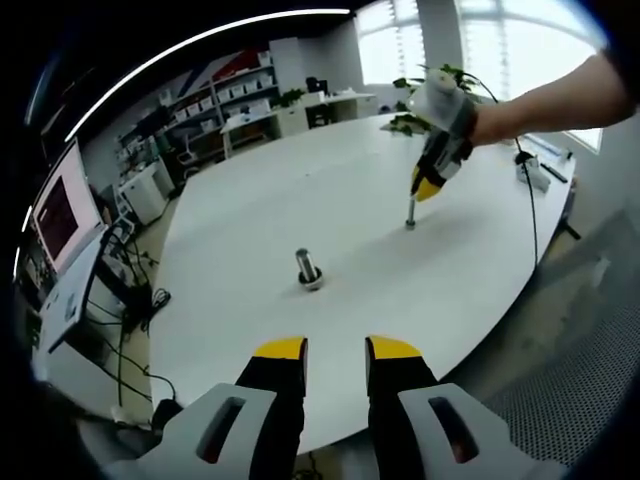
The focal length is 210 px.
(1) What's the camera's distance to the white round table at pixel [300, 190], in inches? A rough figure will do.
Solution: 21in
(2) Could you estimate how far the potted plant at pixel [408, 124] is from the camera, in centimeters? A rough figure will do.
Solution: 76cm
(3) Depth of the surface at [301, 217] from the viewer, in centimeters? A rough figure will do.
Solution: 45cm
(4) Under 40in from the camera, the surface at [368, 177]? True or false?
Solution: True
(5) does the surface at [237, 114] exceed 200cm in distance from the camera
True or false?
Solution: True
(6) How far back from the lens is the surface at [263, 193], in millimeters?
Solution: 567mm
